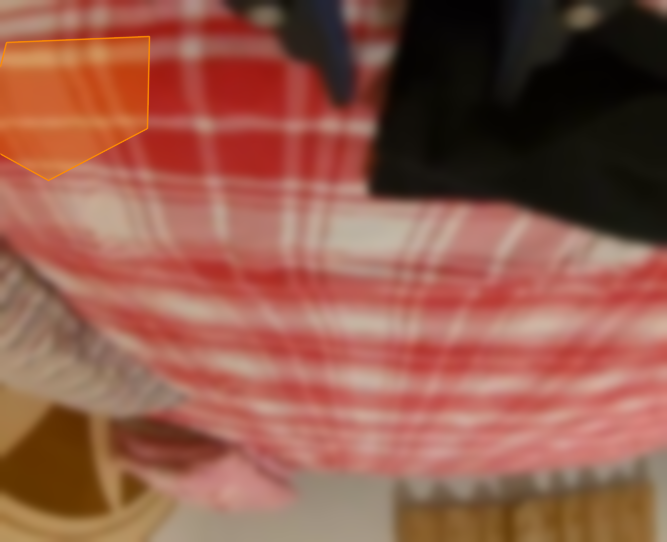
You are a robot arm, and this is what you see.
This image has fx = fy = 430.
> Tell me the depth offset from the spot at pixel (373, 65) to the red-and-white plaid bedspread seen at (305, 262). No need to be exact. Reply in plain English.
The additional distance from the camera to the red-and-white plaid bedspread seen at (305, 262), beyond the spot at pixel (373, 65), is 14 cm.
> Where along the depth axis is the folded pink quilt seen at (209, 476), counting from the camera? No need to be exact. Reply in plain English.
From the viewpoint of this photo, the folded pink quilt seen at (209, 476) is 99 cm away.
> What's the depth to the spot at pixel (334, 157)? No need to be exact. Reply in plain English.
The spot at pixel (334, 157) sits 18 cm from the camera.
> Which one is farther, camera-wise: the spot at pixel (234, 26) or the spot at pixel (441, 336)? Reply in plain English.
Of the pair the spot at pixel (234, 26) and the spot at pixel (441, 336), the one farther out is the spot at pixel (441, 336).
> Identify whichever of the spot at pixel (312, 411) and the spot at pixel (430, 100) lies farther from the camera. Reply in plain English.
In terms of distance to the camera, between the spot at pixel (312, 411) and the spot at pixel (430, 100) the larger belongs to the spot at pixel (312, 411).
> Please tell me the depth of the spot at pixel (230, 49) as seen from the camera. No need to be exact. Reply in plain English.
The range from the camera to the spot at pixel (230, 49) is 13 cm.
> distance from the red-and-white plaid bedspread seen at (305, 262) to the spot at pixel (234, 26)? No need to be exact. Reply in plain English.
A string stretched from the red-and-white plaid bedspread seen at (305, 262) to the spot at pixel (234, 26) would measure 17 cm.
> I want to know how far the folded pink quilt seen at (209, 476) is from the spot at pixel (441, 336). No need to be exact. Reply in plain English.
A string stretched from the folded pink quilt seen at (209, 476) to the spot at pixel (441, 336) would measure 88 cm.
